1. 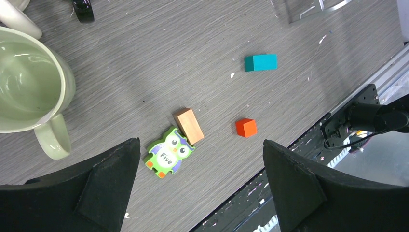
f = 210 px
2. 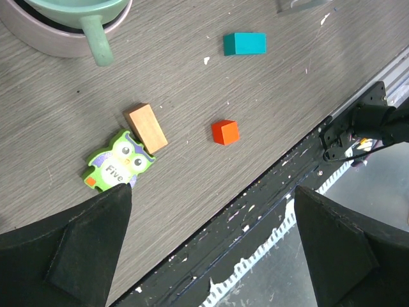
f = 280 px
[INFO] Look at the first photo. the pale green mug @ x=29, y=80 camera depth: 24.5 cm
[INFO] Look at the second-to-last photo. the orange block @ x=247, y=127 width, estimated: 3.3 cm
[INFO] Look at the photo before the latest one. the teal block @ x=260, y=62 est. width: 2.7 cm
